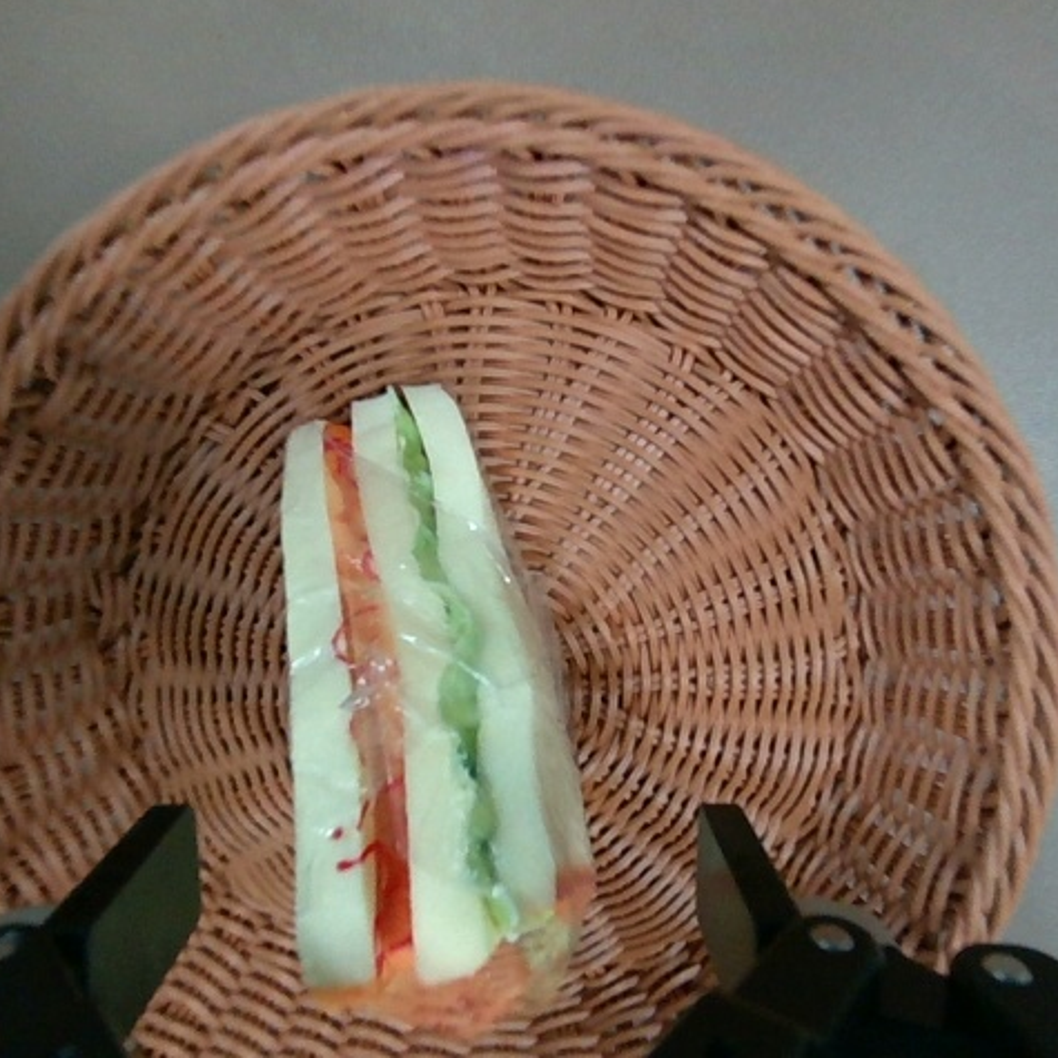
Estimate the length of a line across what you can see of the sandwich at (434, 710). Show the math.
Actual size ≈ 5.4 cm
Edges: (293, 716), (562, 706)
Size in the image = √((562 - 293)² + (716 - 706)²) = 269 px
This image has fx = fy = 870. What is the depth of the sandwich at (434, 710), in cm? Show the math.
Distance from the camera = focal length · actual size / size in the image = 870 · 5.4 / 269 = 17.5 cm
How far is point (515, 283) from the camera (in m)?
0.237
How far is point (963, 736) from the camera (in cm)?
22.2
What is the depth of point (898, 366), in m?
0.200
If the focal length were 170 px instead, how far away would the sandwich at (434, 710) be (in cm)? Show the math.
Distance from the camera = focal length · actual size / size in the image = 170 · 5.4 / 269 = 3.4 cm
